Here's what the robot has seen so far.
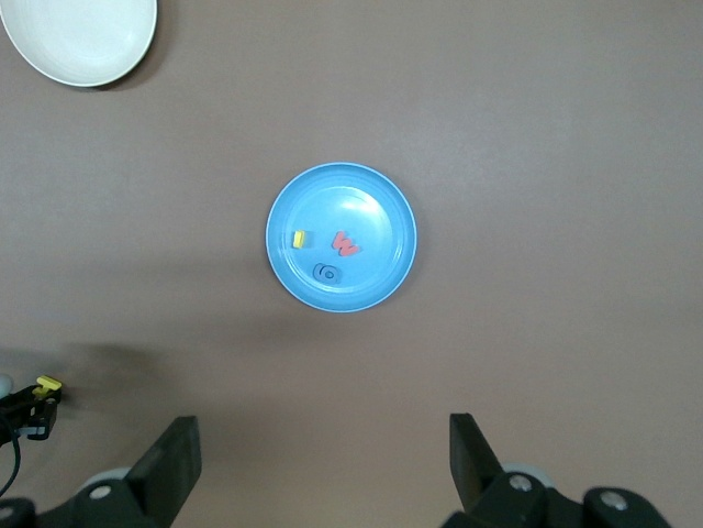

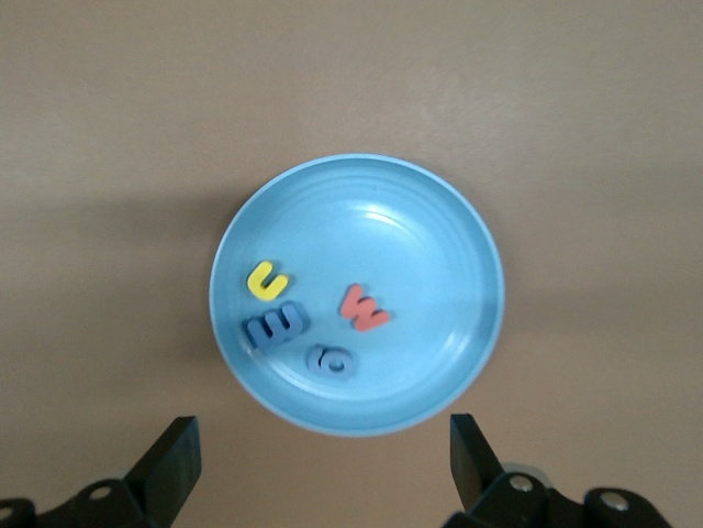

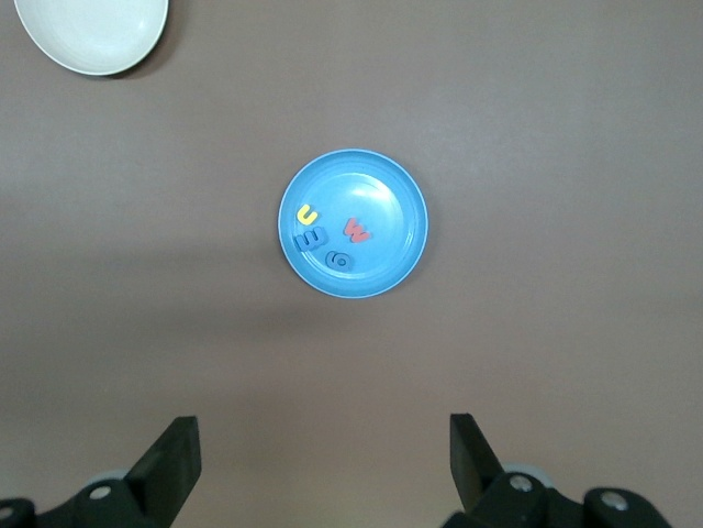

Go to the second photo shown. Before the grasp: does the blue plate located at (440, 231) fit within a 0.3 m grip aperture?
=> yep
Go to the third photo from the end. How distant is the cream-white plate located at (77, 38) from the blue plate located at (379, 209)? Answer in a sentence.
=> The Euclidean distance from the blue plate located at (379, 209) to the cream-white plate located at (77, 38) measures 0.451 m.
